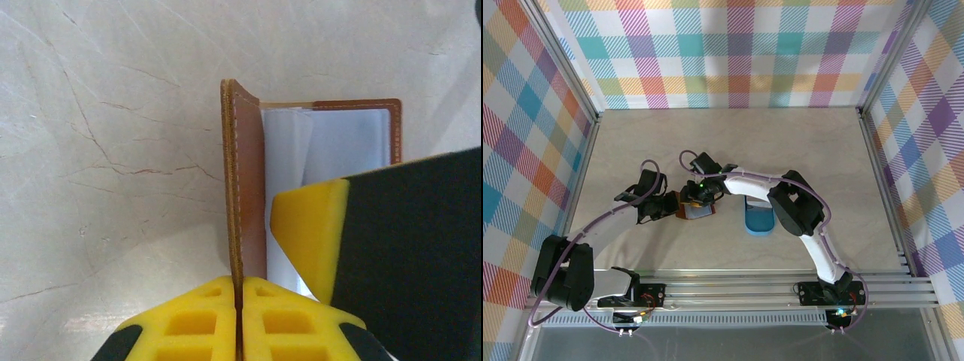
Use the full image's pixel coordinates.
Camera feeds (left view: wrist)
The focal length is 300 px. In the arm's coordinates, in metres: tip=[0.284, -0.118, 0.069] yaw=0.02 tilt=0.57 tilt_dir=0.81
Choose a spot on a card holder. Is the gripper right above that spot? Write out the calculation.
Card holder: at (248, 166)
Going straight down, the gripper lands at: (192, 250)
Error right in the image ≈ 0.010 m
Error up in the image ≈ 0.041 m
Image right, in the arm's axes = (cos(yaw), sin(yaw)) = (cos(0.02), sin(0.02)) = (1.000, 0.020)
Image up, in the arm's axes = (-sin(yaw), cos(yaw)) = (-0.020, 1.000)
Move = error right × image right + error up × image up = 0.010 × (1.000, 0.020) + 0.041 × (-0.020, 1.000) = (0.009, 0.041) m
New position = tip + move = (0.284, -0.118) + (0.009, 0.041) = (0.293, -0.077) m
Distance to move = √(0.009² + 0.041²) = 0.042 m
Lined up (within 0.02 m)? 0.042 ≥ 0.02, so no
